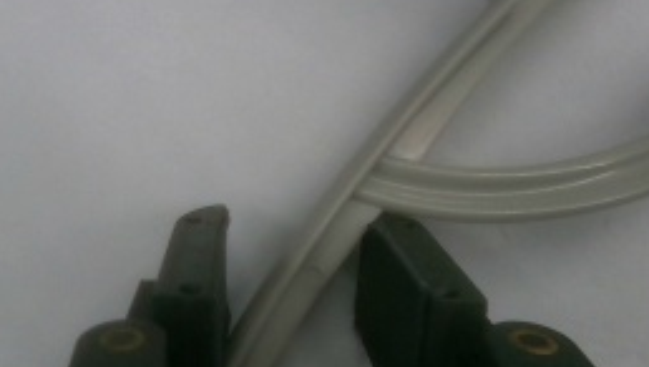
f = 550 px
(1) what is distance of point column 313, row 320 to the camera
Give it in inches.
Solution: 4.3
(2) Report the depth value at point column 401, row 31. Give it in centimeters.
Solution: 12.1
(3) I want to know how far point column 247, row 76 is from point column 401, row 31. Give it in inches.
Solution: 1.3
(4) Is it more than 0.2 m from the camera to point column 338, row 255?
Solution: no
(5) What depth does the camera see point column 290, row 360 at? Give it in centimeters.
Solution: 10.9
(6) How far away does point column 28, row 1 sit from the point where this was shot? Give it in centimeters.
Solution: 11.3
